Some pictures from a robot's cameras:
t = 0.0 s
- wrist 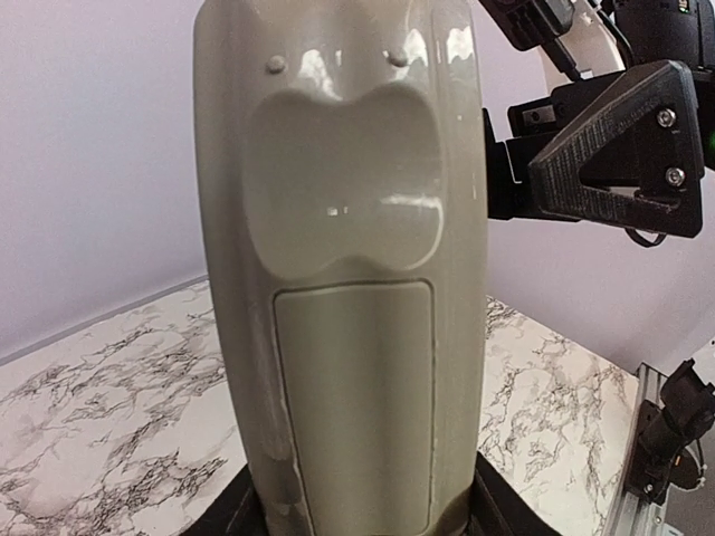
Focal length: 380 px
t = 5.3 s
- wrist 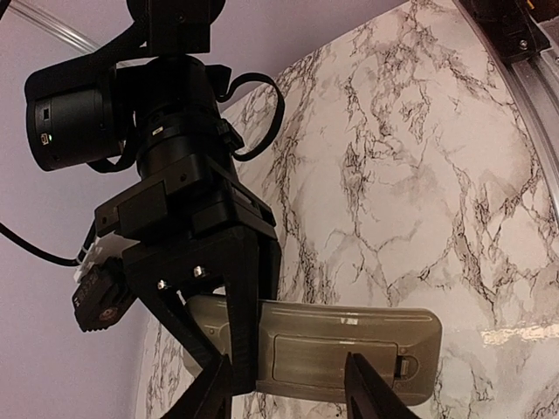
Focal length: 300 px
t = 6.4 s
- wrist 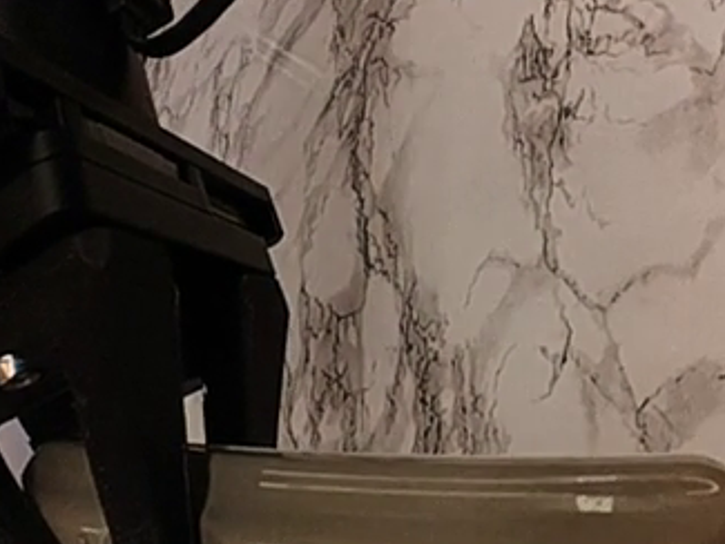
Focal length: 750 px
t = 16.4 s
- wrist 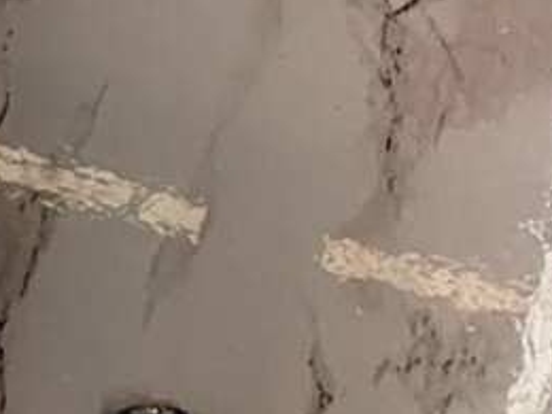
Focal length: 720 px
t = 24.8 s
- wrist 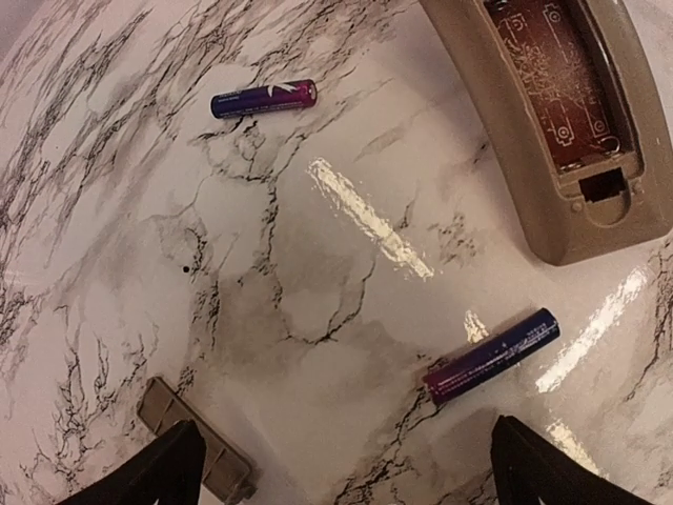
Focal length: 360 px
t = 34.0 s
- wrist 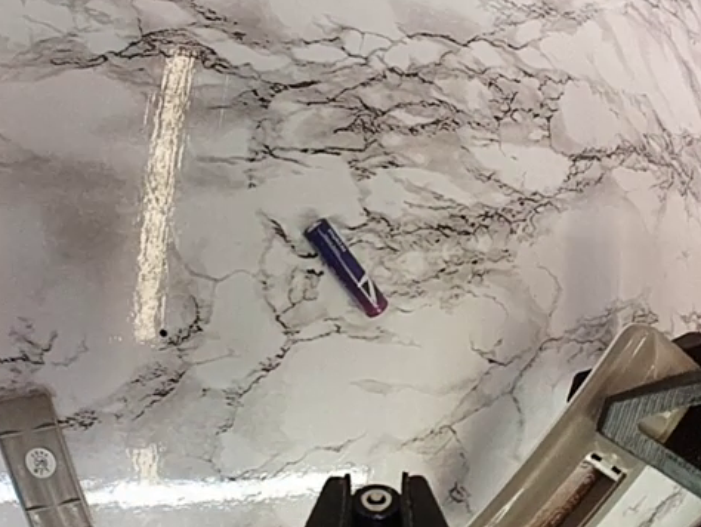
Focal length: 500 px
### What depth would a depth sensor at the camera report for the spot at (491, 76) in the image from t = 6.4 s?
349 mm

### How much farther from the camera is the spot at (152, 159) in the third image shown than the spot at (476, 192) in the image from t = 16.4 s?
24 mm

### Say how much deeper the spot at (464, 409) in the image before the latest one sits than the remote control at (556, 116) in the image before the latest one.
24 mm

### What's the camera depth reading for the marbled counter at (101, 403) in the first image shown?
373 mm

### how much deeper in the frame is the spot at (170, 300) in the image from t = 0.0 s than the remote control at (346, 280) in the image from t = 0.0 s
510 mm

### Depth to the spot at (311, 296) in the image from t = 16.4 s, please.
103 mm

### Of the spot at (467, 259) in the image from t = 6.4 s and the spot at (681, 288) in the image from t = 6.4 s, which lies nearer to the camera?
the spot at (681, 288) in the image from t = 6.4 s

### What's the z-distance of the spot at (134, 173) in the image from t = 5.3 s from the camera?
673 mm

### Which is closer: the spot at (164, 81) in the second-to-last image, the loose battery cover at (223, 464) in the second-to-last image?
the loose battery cover at (223, 464) in the second-to-last image

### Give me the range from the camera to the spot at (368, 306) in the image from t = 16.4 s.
103 mm

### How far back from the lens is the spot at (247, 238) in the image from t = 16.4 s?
103 mm

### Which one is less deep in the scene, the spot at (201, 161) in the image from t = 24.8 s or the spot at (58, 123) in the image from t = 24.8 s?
the spot at (201, 161) in the image from t = 24.8 s

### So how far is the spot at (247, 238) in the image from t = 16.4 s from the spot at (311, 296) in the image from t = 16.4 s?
12 mm

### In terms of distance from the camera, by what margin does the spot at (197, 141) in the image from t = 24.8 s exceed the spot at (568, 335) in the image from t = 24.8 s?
45 mm

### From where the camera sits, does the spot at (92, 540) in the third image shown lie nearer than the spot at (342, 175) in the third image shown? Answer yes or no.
yes

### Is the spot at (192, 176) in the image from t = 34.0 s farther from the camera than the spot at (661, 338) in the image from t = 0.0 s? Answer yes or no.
no

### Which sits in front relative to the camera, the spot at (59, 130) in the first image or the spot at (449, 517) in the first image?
the spot at (449, 517) in the first image

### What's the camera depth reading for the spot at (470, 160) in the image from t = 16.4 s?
105 mm

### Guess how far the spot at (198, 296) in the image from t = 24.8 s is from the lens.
128 mm

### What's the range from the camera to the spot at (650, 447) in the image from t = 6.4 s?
230 mm

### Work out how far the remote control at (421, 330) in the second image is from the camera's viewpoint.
112 mm

